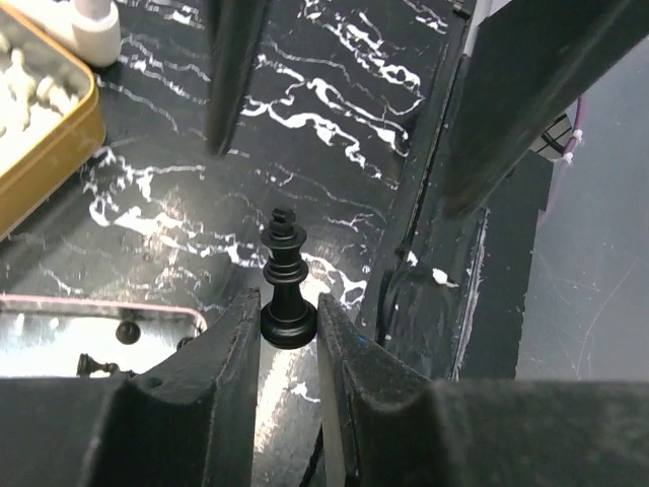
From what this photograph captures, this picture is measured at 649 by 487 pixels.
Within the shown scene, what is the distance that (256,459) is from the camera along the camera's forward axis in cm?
28.8

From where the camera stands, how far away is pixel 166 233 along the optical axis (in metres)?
0.317

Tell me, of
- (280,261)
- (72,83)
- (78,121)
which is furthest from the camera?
(72,83)

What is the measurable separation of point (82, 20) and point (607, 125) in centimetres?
55.3

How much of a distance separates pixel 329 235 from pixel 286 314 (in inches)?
9.15

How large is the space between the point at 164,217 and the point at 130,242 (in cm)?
3.1

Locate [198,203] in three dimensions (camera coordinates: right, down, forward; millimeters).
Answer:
(-98, -31, 333)

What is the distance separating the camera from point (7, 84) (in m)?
0.301

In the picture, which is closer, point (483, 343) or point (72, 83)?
point (72, 83)

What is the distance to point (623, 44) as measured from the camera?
4.65 inches

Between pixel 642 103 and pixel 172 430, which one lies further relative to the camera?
pixel 642 103

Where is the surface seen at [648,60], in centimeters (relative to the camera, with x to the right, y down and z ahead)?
(42.8, -24.2, 60.6)

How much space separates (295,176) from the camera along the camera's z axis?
0.370m

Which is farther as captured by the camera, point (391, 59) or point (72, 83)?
point (391, 59)

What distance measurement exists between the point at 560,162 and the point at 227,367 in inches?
19.47

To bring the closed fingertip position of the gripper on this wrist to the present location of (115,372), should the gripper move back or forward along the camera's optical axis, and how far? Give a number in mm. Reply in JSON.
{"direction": "forward", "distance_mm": 116}

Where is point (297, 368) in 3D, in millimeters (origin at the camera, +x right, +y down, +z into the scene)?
(-20, 91, 317)

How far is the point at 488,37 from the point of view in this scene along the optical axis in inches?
5.96

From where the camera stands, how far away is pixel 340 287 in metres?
0.350

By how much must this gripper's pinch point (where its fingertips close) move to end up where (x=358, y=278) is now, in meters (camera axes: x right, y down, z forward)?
(0.039, 0.009, 0.209)

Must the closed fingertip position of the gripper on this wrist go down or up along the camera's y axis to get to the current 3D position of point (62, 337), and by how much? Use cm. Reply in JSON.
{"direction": "down", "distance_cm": 4.1}

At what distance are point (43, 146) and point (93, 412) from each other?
0.285 m

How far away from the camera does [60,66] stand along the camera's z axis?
29.8 cm

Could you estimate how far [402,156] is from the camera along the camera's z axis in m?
0.415

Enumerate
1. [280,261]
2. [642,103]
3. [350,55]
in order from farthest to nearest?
[642,103] > [350,55] > [280,261]

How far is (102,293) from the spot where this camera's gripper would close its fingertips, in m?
0.198

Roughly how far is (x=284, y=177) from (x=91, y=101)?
0.153 m
